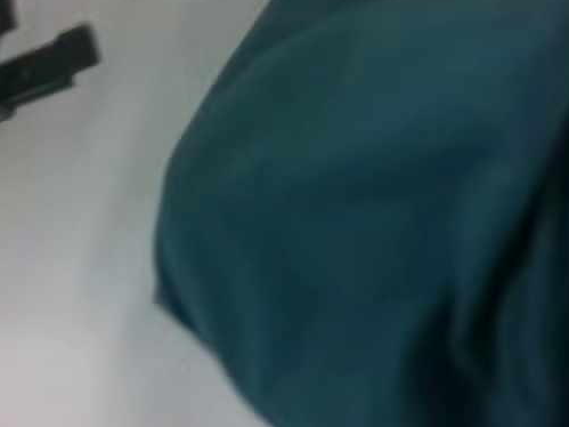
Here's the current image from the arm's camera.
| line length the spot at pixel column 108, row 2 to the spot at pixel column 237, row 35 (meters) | 0.173 |
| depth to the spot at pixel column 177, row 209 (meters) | 0.353 |
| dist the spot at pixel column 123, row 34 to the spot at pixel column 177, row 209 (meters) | 0.230 |
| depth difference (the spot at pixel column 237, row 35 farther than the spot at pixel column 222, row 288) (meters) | 0.109 |
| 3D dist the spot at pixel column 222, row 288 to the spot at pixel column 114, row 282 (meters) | 0.164 |
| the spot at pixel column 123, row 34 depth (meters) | 0.527 |
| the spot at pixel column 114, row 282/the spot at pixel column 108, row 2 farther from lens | spot at pixel column 108, row 2 |
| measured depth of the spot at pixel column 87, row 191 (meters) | 0.512 |
